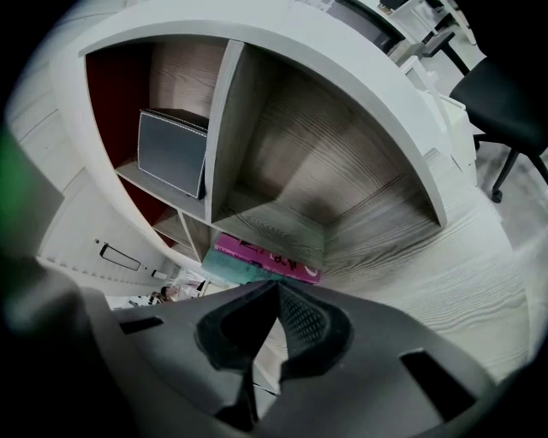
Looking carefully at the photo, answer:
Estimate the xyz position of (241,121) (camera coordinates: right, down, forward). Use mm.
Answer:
(-38, -99, 115)

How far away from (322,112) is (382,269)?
0.246m

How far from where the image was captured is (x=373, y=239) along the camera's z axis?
7.57 inches

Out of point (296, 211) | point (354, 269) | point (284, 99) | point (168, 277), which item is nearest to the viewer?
point (284, 99)

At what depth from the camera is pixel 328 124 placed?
162 mm

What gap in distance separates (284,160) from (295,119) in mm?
75

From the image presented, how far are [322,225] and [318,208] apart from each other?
64 mm

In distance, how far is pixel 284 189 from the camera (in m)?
0.280

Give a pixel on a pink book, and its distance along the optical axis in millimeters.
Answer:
(265,257), 244 millimeters

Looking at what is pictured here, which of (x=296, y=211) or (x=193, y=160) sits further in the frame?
(x=296, y=211)

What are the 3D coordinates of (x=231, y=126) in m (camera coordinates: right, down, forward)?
(-0.042, -0.084, 0.102)

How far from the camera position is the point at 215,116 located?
7.9 centimetres

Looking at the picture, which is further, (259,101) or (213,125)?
(259,101)

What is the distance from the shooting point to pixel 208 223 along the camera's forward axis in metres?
0.216

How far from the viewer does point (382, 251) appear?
16.7 centimetres

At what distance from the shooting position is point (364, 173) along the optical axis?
0.205 m

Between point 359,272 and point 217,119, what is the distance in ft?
0.897

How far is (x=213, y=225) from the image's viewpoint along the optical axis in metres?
0.216
